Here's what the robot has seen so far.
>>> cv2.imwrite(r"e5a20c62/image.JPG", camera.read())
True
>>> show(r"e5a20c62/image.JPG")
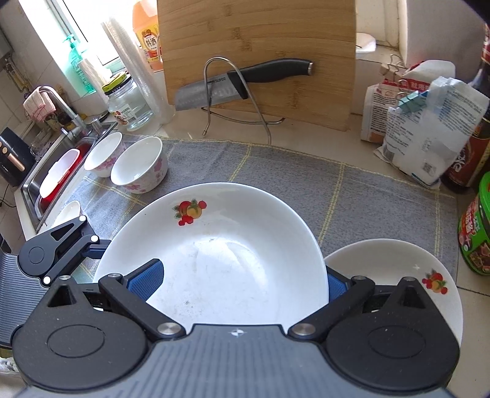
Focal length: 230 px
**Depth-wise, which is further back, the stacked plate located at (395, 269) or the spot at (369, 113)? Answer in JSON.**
{"value": "spot at (369, 113)"}

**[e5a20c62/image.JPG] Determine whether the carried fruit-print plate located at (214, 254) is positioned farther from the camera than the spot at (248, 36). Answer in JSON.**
{"value": false}

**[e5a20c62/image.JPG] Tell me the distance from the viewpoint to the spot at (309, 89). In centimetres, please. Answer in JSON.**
{"value_cm": 25.3}

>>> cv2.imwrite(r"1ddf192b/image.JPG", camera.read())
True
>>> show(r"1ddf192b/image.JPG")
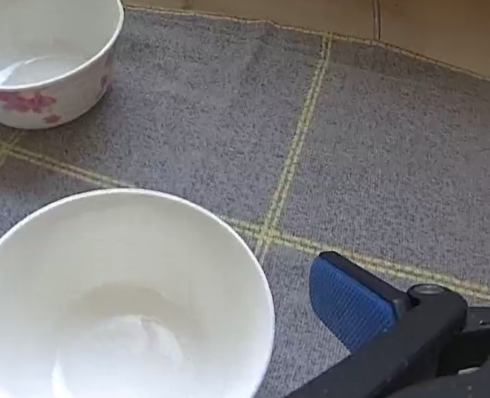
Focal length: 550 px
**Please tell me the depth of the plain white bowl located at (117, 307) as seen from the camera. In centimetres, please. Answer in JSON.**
{"value_cm": 23.5}

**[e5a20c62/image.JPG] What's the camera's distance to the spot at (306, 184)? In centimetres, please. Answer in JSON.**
{"value_cm": 29.3}

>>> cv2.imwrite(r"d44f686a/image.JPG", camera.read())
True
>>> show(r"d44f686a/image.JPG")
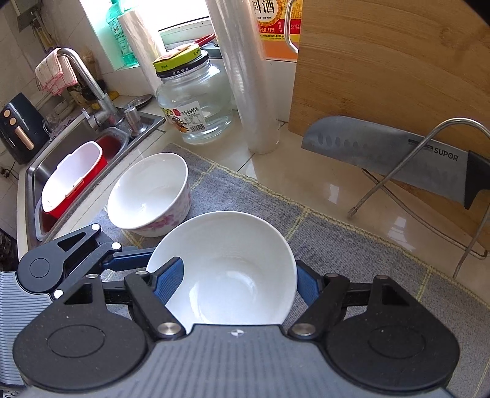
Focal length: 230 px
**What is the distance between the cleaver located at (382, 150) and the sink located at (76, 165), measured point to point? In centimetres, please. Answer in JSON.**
{"value_cm": 65.2}

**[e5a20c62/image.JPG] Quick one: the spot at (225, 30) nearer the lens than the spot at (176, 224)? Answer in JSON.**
{"value": false}

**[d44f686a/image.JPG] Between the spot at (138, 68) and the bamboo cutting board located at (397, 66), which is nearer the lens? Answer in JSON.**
{"value": "bamboo cutting board located at (397, 66)"}

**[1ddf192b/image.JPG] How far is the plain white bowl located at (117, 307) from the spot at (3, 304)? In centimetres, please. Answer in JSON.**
{"value_cm": 5.0}

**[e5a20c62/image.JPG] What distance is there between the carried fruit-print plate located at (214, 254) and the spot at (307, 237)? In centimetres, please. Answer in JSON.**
{"value_cm": 7.2}

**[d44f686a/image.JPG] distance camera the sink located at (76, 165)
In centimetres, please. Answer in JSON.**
{"value_cm": 49.5}

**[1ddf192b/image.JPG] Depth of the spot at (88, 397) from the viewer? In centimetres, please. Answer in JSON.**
{"value_cm": 21.3}

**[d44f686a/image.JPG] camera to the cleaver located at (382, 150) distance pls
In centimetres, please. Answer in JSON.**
{"value_cm": 16.4}

